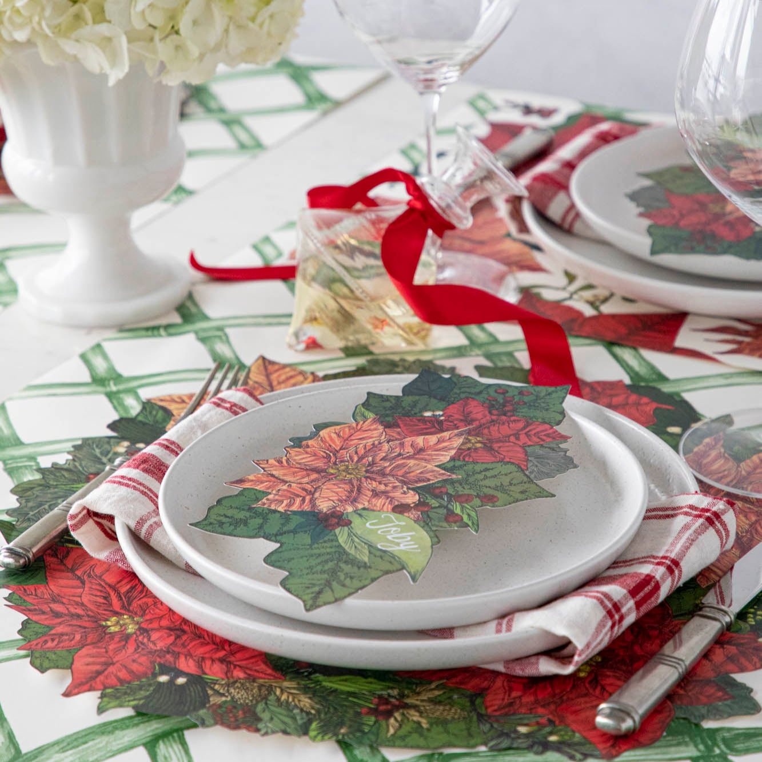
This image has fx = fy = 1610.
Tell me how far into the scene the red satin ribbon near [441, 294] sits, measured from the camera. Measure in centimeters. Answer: It's 92.9 centimeters away.
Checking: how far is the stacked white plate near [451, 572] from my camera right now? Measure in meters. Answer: Roughly 0.691 meters.
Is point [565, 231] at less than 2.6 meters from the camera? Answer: Yes.
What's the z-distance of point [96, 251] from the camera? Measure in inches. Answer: It's about 40.4 inches away.
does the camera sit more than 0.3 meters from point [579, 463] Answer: Yes.
